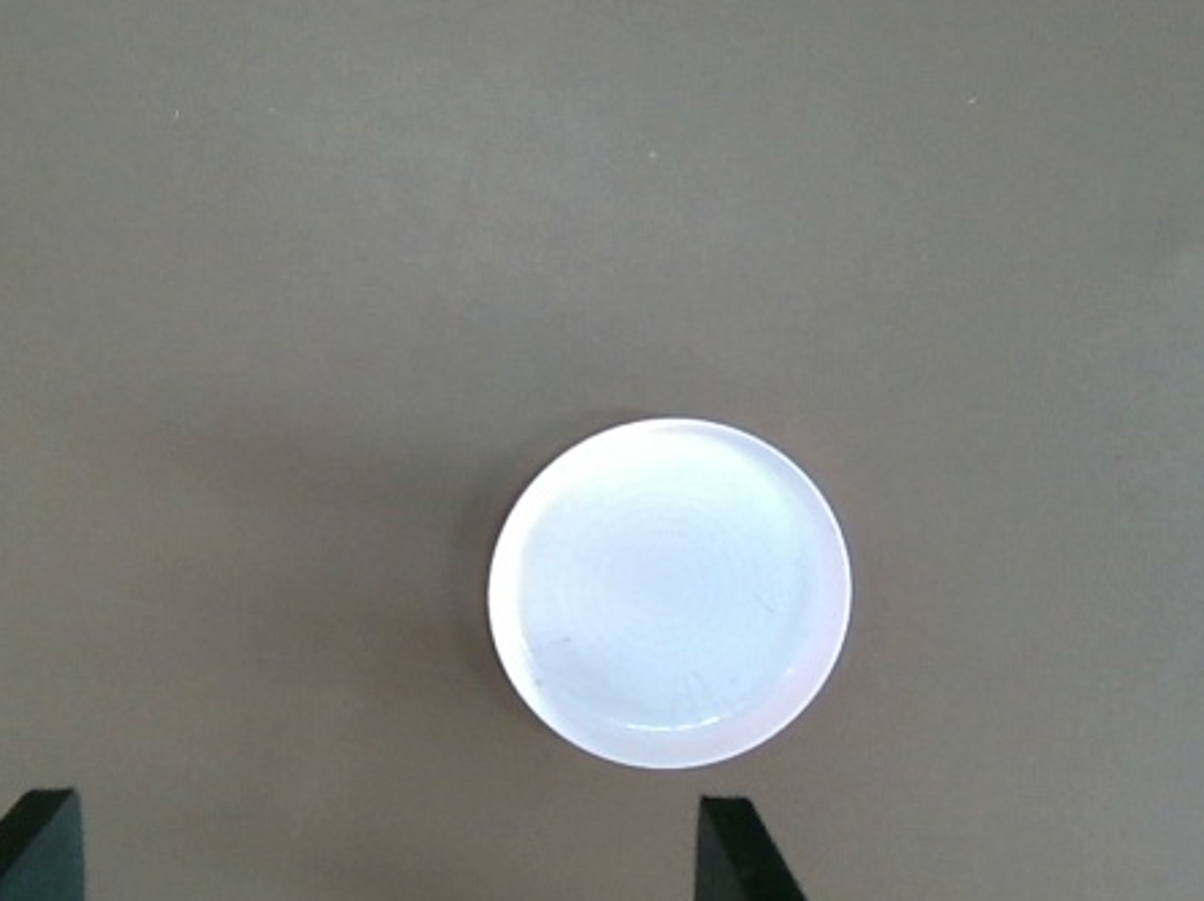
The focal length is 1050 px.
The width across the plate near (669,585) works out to 18.6 centimetres.
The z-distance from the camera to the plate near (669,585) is 55.2 centimetres.
